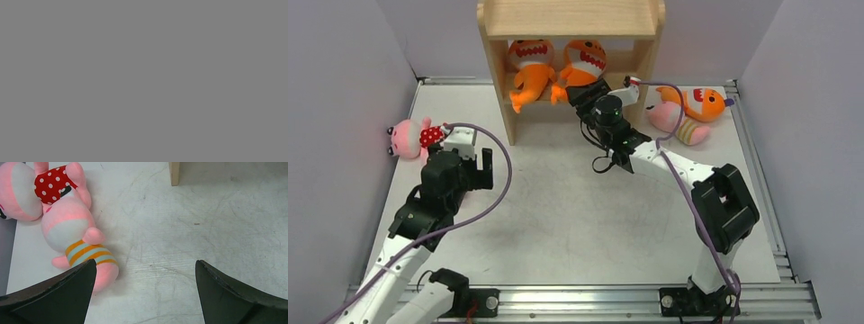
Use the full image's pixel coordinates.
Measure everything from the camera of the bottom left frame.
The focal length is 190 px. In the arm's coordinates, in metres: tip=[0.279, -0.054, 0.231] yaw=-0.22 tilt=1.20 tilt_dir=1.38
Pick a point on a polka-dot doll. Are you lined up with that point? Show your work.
Polka-dot doll: at (51, 183)
Where the gripper would land if lowered vertically: (160, 286)
Gap right in the image ≈ -0.205 m
Gap up in the image ≈ 0.187 m
Image right, in the arm's axes = (cos(yaw), sin(yaw)) = (cos(-0.22), sin(-0.22)) = (0.976, -0.218)
Image up, in the arm's axes = (-sin(yaw), cos(yaw)) = (0.218, 0.976)
Move = gap right × image right + gap up × image up = -0.205 × (0.976, -0.218) + 0.187 × (0.218, 0.976) = (-0.159, 0.227) m
New position = tip + move = (0.279, -0.054) + (-0.159, 0.227) = (0.120, 0.173) m
Distance to move = √((-0.159)² + 0.227²) = 0.277 m
Lined up (within 0.02 m)? 0.277 ≥ 0.02, so no
